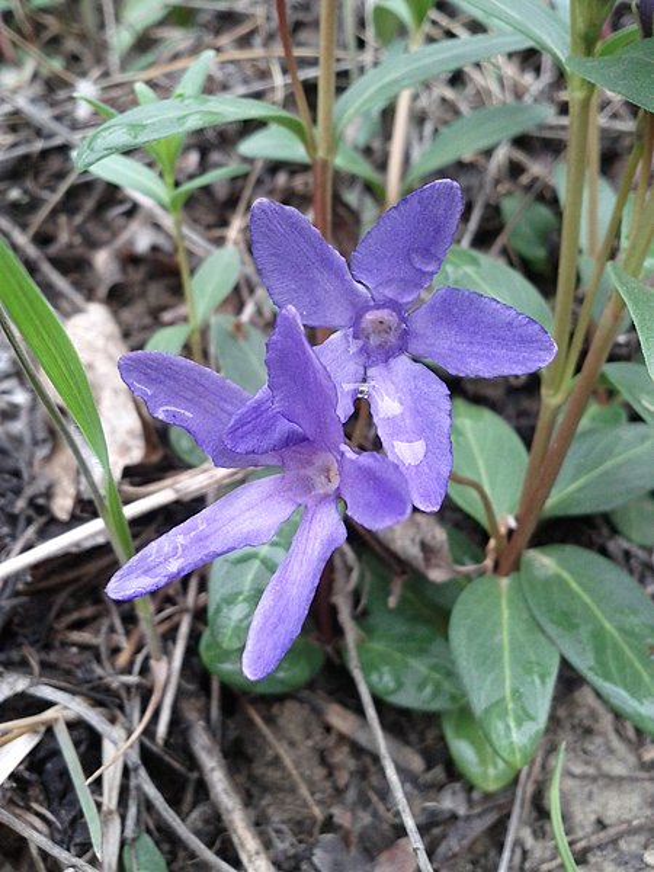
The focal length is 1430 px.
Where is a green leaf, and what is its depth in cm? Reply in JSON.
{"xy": [176, 122], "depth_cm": 16.6}
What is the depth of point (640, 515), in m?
0.199
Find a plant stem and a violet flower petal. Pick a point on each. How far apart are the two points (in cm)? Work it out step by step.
Plant stem: pixel (186, 285), depth ≈ 20.8 cm
Violet flower petal: pixel (207, 537), depth ≈ 14.7 cm
Gap across the image ≈ 3.3 cm
Depth gap = 20.8 - 14.7 = 6.1 cm
Straight-line distance = sqrt(gap across the image^2 + depth gap^2) = sqrt(3.3^2 + 6.1^2) = 6.9 cm
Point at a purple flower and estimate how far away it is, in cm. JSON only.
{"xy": [263, 502], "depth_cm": 15.2}
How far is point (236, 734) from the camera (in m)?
0.188
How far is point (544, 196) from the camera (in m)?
0.252
